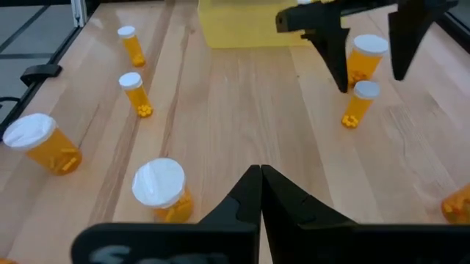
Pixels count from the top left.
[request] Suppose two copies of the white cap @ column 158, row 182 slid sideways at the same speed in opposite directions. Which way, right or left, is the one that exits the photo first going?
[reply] left
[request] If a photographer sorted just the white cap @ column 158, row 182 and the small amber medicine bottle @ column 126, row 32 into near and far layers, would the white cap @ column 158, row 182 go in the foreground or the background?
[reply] the foreground
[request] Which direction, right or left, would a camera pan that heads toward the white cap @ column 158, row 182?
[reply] left
